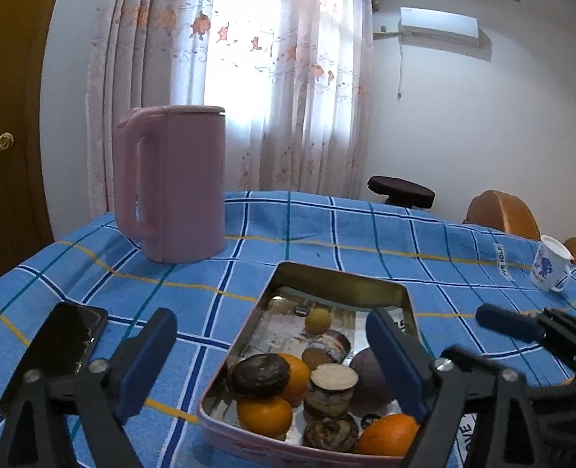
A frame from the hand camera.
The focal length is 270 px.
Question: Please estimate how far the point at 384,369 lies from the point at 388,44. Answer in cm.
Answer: Approx. 296.4 cm

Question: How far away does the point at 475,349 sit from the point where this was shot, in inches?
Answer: Approx. 9.1 in

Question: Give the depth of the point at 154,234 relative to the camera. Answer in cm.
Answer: Approx. 31.6 cm

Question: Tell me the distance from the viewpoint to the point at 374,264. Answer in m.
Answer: Approx. 0.398 m

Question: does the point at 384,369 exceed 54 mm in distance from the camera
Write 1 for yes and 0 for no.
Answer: 1

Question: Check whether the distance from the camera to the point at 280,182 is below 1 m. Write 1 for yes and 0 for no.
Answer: 0

